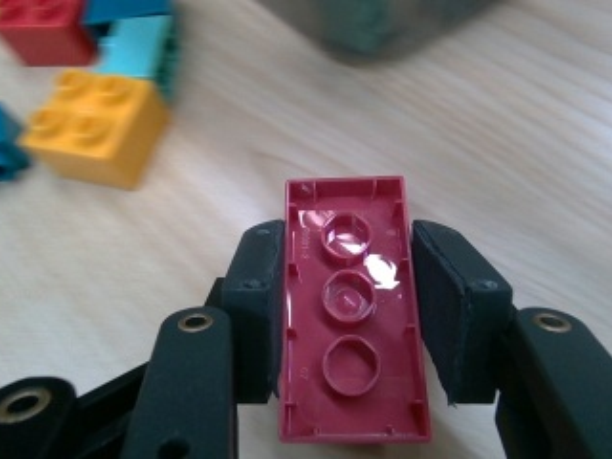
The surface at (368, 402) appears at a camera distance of 8 cm.
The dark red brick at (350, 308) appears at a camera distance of 9 cm.
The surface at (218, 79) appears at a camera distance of 16 cm.
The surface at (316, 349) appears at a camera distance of 9 cm.
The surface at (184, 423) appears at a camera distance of 5 cm.
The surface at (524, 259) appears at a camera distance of 11 cm.
